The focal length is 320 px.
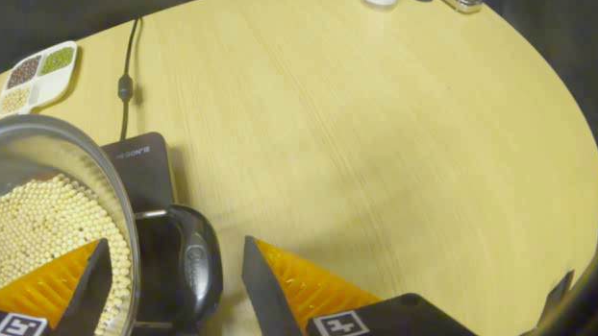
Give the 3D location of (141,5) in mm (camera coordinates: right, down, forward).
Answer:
(-237, -302, 386)

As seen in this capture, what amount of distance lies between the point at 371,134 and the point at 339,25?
203 mm

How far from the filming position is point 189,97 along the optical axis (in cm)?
33.3

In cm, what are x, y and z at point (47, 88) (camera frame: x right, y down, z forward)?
(-33.6, -11.9, 30.3)

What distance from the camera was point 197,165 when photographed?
29.4cm

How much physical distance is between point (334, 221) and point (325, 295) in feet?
0.545

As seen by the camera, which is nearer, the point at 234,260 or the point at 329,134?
the point at 234,260

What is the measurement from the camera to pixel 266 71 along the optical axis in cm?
35.5

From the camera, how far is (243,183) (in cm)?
28.8

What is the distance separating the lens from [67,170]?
197mm

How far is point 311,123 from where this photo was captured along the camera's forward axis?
0.322m

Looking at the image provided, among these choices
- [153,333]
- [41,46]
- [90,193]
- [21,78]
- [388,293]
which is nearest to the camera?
[153,333]

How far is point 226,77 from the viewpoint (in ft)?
1.146

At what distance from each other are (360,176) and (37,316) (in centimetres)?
27.3

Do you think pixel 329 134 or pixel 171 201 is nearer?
pixel 171 201

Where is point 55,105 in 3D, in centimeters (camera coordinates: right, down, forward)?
(-32.1, -9.0, 30.9)

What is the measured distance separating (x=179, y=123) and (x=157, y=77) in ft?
0.312

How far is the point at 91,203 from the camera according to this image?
0.661 ft

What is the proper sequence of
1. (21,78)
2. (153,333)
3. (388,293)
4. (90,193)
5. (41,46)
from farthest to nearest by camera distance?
(41,46), (21,78), (388,293), (90,193), (153,333)

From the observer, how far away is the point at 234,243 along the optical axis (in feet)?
0.858

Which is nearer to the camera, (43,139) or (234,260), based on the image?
(43,139)

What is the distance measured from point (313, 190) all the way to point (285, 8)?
324mm

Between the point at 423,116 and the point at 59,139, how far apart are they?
35.3 cm
